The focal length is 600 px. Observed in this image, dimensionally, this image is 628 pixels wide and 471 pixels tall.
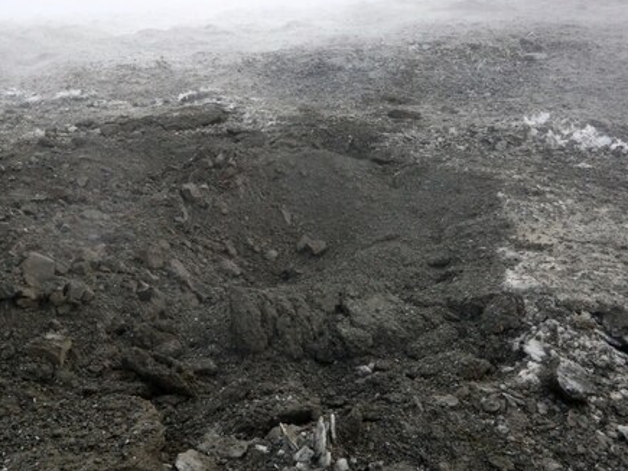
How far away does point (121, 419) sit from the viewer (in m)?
3.01

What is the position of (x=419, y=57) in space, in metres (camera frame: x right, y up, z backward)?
(1.70, 2.88, -9.59)

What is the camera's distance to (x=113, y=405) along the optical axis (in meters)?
3.15

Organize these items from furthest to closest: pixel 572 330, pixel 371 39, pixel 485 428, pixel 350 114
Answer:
pixel 371 39, pixel 350 114, pixel 572 330, pixel 485 428

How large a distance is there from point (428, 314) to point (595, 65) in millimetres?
7177

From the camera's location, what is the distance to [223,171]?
5.65 meters

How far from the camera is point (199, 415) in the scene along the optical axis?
10.5 ft

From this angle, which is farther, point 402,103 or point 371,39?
point 371,39

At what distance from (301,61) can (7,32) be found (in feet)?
32.6

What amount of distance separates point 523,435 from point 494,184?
118 inches

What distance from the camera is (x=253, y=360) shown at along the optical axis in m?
3.72

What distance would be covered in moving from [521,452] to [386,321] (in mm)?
1245

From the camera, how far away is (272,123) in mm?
6932

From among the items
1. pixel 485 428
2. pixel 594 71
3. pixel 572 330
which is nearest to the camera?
pixel 485 428

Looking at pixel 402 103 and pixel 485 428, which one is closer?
pixel 485 428

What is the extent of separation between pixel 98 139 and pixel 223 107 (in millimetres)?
1846

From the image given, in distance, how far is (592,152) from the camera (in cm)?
633

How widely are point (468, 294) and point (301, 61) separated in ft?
21.6

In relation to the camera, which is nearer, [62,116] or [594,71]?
[62,116]

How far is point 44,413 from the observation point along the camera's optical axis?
3.07 metres

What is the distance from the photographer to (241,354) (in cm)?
379

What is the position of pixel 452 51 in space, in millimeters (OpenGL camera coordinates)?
(2266, 3023, -9754)

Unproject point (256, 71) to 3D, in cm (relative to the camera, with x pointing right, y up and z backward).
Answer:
(-93, 263, -945)
